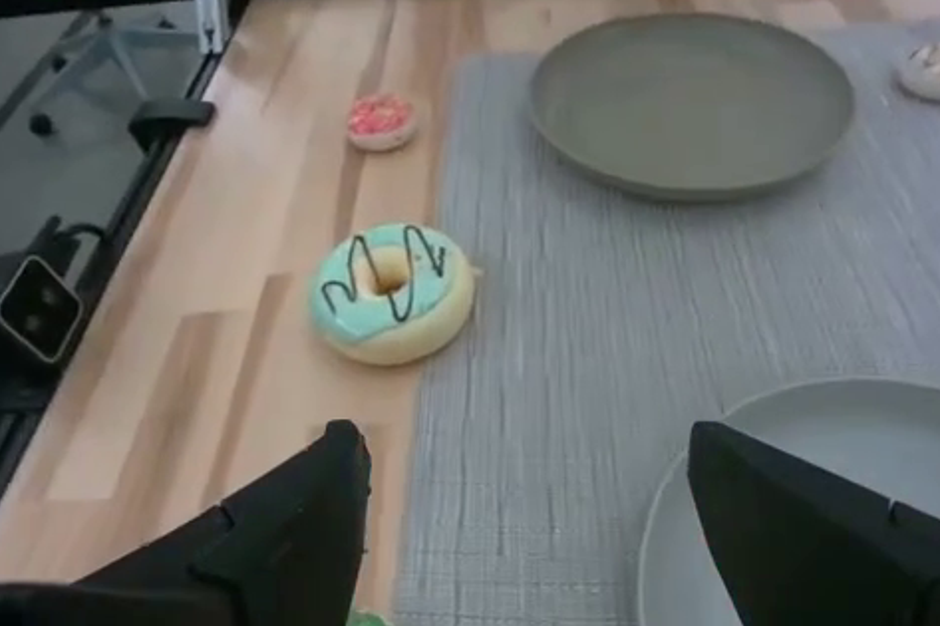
which way sideways does the pink iced donut at [380, 120] need to go in the picture to line up with the gripper?
Answer: right
Which side of the image would the plate at [694, 104] move toward on its way to the mint-green donut at [354, 314], the left or the right?
Answer: left
Image-space vertical direction needed to move the plate at [694, 104] onto the mint-green donut at [354, 314]: up or down?
Answer: down
